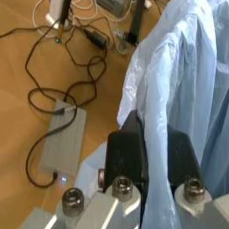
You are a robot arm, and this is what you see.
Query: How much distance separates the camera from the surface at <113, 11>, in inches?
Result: Somewhere near 61 in.
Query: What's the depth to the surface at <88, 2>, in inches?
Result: It's 60 in away.
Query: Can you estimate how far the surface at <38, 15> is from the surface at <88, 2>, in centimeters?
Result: About 35 cm apart.
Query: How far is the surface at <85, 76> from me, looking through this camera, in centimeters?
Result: That's 121 cm.
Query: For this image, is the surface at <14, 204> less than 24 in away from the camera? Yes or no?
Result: no
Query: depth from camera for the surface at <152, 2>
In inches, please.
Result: Around 73 in.
